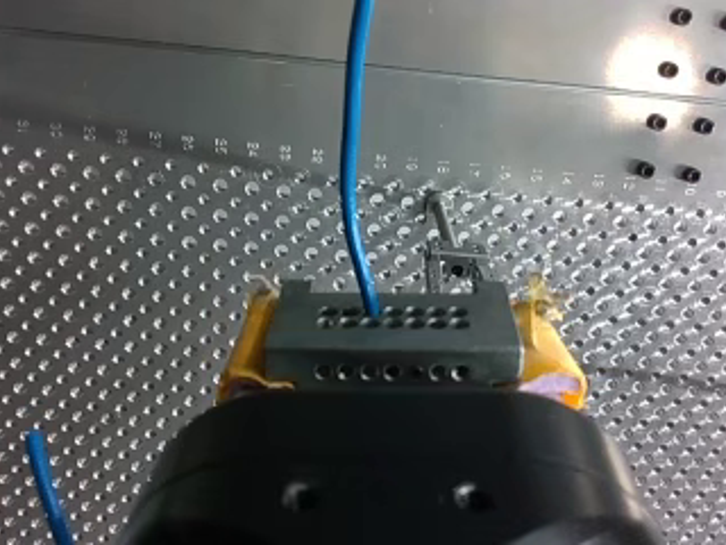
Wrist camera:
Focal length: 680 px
**Question:** Find the distance between the spot at pixel (69, 321) and the camera. Answer in centimetres. No need to be exact.
**Answer:** Around 47 cm.

**Question:** What's the z-distance of the spot at pixel (380, 144) from the camera, in centimetres? No need to be exact.
**Answer:** The spot at pixel (380, 144) sits about 42 cm away.

**Question:** If I'm looking through this camera, how far away is the spot at pixel (76, 303), in centimetres? No need to be exact.
**Answer:** I'd estimate 47 cm.

**Question:** Measure the straight-line distance from the spot at pixel (76, 303) to the spot at pixel (53, 321). Answer in centimetres. No need to be exact.
**Answer:** 2 cm

**Question:** Now find how far the spot at pixel (237, 187) is from the spot at pixel (665, 305). Answer in centimetres. No need to be exact.
**Answer:** My estimate is 30 cm.

**Question:** Where along the depth axis is the spot at pixel (665, 305), counting from the camera, in centimetres? No need to be exact.
**Answer:** 46 cm or so.

**Question:** Find the depth of the spot at pixel (237, 187). Answer in centimetres. No need to be exact.
**Answer:** Roughly 44 cm from the viewpoint.

